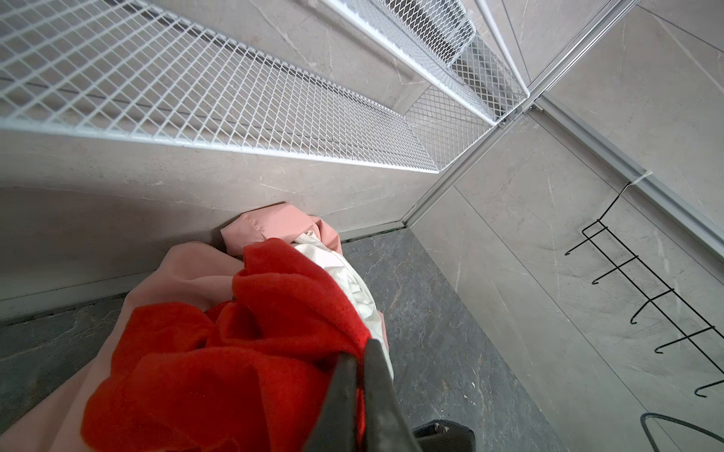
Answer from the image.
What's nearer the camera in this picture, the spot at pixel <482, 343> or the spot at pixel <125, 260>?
The spot at pixel <125, 260>.
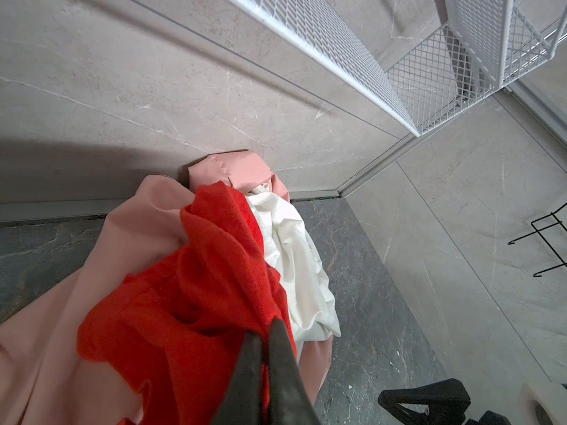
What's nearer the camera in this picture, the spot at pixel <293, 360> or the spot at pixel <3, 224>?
The spot at pixel <293, 360>.
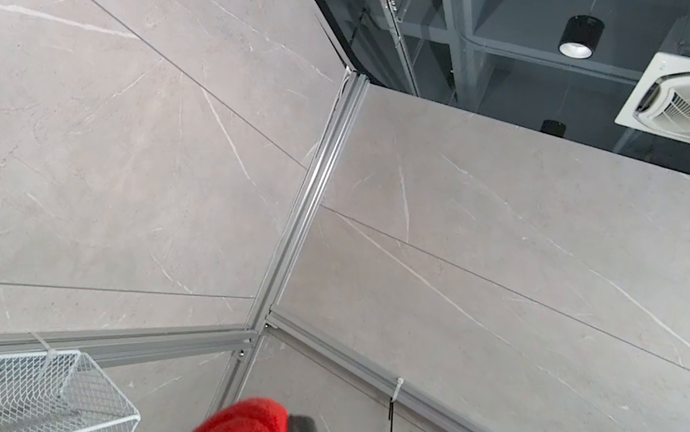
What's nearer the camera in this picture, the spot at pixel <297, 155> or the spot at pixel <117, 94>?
The spot at pixel <117, 94>.
